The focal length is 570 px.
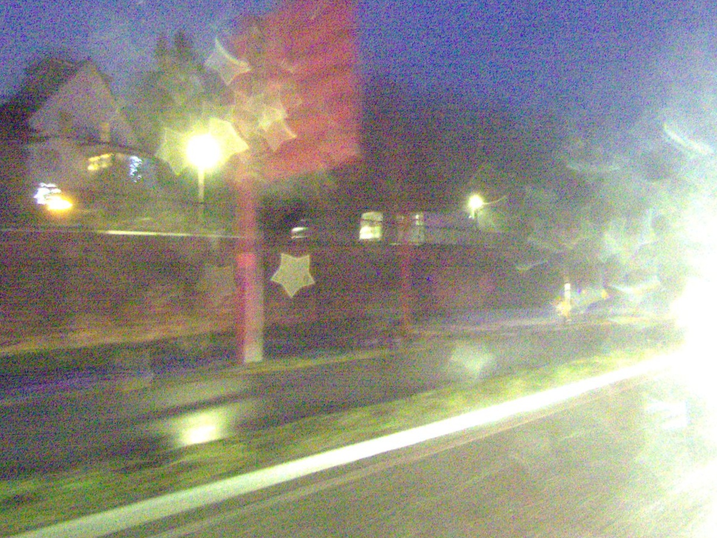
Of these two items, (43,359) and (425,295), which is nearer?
(43,359)

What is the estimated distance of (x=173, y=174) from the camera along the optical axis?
119 feet

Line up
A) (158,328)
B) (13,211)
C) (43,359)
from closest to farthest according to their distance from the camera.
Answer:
(43,359)
(158,328)
(13,211)

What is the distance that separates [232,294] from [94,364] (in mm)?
7199

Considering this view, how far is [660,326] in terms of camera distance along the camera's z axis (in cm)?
1525

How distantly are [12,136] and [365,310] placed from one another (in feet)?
61.8

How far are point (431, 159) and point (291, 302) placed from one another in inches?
332

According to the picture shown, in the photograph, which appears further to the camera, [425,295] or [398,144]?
[425,295]

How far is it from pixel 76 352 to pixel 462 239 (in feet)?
82.6

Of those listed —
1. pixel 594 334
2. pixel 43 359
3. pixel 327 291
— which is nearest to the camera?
pixel 43 359

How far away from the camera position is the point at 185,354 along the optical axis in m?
11.0

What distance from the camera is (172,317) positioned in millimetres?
14825

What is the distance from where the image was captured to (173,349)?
11907mm

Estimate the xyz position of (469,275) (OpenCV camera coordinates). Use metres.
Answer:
(6.30, 0.35, 33.20)

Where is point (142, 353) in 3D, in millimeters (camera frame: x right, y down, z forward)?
(-4440, 1672, 11373)

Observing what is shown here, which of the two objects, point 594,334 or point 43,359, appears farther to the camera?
point 594,334

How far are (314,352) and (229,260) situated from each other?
696 cm

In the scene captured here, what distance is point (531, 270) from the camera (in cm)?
4184

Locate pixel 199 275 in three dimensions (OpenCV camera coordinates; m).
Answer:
(-4.51, 0.19, 15.79)

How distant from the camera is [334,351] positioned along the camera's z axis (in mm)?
10863

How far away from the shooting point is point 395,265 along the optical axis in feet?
84.3

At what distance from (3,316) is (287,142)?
7269 mm

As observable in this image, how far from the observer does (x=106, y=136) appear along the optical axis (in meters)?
40.6
